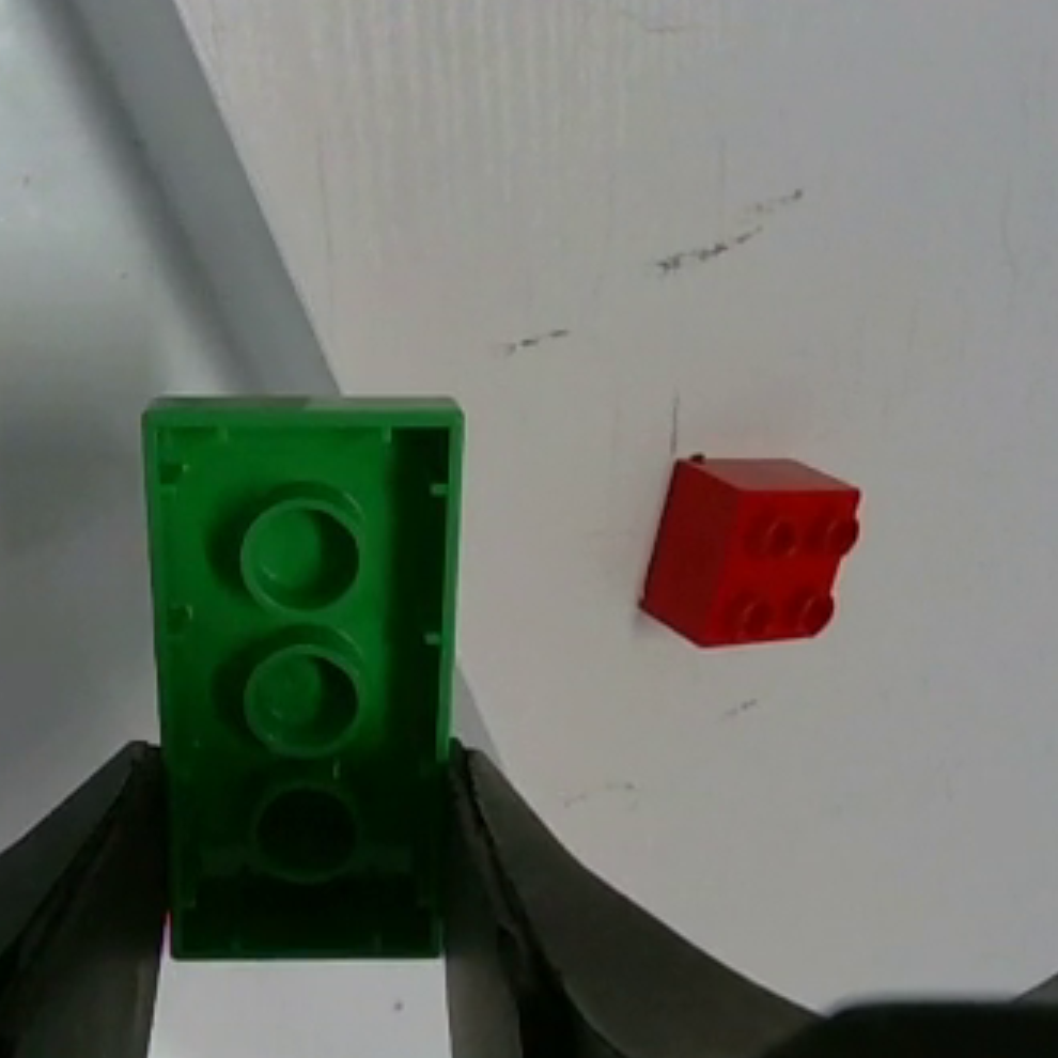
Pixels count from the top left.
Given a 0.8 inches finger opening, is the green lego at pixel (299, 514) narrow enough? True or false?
false

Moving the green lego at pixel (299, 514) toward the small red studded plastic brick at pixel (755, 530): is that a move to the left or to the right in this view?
right

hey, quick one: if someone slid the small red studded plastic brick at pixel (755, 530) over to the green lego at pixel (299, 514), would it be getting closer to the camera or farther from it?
closer

